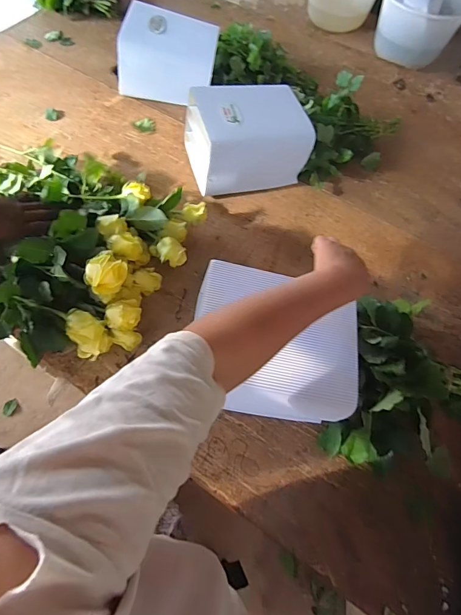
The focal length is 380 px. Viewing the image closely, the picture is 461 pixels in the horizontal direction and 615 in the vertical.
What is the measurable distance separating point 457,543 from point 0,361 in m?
1.434

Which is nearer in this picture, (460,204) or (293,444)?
(293,444)

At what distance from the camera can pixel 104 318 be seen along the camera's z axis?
22.40 inches

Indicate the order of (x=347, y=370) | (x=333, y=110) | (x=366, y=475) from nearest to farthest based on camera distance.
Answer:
(x=347, y=370)
(x=366, y=475)
(x=333, y=110)

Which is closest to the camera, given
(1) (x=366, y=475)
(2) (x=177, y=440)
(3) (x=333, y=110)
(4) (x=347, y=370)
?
(2) (x=177, y=440)

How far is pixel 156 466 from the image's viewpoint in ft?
0.704

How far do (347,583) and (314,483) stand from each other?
109 millimetres

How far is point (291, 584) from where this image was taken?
1.170 metres

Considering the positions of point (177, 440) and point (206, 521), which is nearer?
point (177, 440)

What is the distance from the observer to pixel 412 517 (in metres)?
0.536

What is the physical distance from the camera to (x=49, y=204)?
0.634m

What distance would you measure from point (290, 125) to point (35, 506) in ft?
2.305

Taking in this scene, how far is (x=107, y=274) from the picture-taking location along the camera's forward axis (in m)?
0.530

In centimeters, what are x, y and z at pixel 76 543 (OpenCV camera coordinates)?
(-6.2, 9.2, 16.0)

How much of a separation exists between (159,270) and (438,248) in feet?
1.794

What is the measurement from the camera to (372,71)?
990 mm

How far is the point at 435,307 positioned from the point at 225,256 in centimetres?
38.7

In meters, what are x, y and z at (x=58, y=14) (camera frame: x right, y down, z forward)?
(-0.509, -0.867, 1.009)

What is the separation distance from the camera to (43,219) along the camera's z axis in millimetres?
617

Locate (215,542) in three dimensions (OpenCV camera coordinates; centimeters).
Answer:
(-4.5, 67.9, 119.2)

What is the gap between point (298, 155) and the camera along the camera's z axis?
0.723 m

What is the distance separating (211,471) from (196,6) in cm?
127.6

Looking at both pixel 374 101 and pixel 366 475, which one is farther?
pixel 374 101
